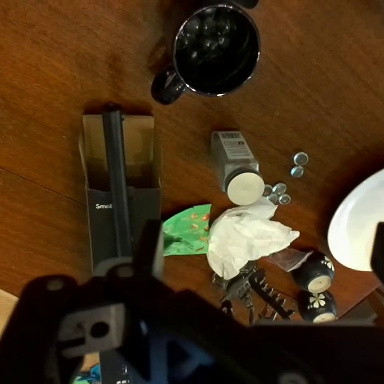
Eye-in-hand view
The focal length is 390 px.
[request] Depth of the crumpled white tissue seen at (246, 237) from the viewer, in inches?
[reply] ~23.0 inches.
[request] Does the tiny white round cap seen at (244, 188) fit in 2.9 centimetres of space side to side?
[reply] Nope.
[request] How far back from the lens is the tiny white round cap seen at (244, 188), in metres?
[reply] ~0.430 metres.
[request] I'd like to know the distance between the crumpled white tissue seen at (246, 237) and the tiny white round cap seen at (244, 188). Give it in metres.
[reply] ~0.170 metres.
